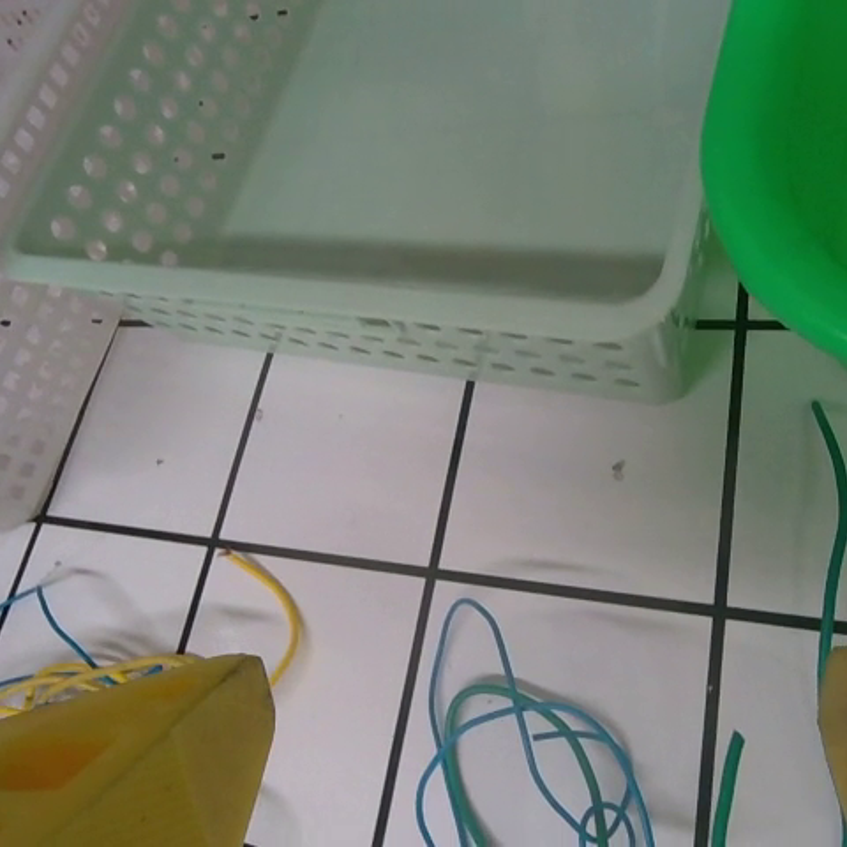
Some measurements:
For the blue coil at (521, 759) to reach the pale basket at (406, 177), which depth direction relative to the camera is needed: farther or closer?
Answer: farther
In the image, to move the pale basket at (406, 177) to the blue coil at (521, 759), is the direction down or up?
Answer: down
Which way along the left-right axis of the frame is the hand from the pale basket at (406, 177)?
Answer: right
